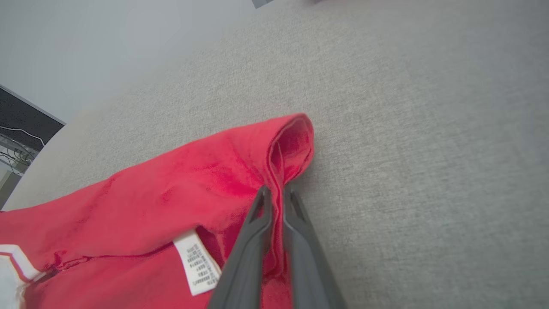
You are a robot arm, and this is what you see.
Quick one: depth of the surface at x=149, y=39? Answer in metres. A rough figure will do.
0.62 metres
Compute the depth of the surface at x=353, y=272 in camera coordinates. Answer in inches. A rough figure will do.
4 inches
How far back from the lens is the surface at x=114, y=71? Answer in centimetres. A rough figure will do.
71 centimetres
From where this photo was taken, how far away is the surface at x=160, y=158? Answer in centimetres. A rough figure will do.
17 centimetres
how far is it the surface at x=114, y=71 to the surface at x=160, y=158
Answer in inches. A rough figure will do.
30 inches
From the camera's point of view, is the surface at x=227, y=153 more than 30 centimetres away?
No
